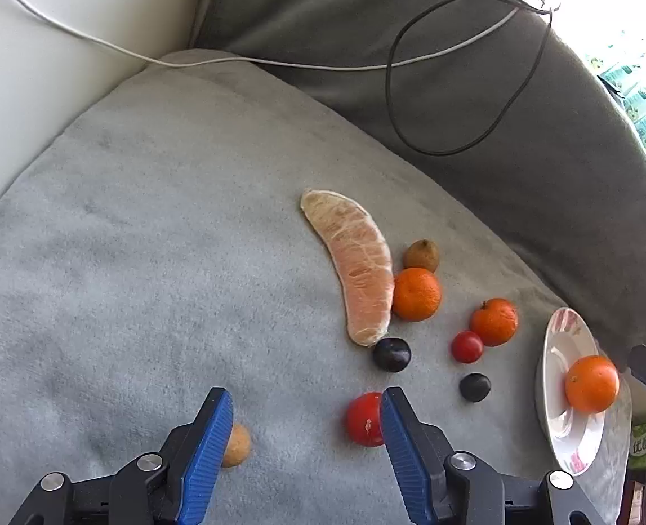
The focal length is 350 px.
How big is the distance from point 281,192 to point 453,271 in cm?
15.6

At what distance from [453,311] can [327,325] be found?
11.5 centimetres

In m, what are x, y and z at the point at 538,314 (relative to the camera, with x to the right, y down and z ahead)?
(0.235, 0.049, 0.321)

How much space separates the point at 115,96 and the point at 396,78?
0.233m

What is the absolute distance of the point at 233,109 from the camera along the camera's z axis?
25.1 cm

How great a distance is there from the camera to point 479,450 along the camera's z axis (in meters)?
0.222

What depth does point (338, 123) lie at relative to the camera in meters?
0.293

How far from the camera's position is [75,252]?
0.161m

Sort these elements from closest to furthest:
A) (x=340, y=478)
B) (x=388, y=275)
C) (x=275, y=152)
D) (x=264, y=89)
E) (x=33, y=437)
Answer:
(x=33, y=437) → (x=340, y=478) → (x=388, y=275) → (x=275, y=152) → (x=264, y=89)

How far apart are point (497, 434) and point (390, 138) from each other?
288 millimetres

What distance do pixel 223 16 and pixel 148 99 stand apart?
0.378 ft

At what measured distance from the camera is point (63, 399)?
0.419 ft

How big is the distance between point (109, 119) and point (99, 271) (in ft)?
0.396

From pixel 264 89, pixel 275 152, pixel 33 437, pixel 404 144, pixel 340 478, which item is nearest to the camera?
pixel 33 437

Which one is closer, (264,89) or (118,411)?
(118,411)

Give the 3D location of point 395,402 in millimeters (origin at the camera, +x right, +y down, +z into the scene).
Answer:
(23, 43, 99)

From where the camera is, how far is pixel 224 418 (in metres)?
0.096

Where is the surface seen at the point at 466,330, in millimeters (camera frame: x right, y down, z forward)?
(118, 53, 263)

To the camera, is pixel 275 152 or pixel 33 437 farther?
pixel 275 152

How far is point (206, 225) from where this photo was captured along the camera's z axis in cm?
20.4

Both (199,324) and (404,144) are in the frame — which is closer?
(199,324)

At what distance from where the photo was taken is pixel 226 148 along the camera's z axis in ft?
0.764

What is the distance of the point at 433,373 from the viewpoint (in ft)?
0.763
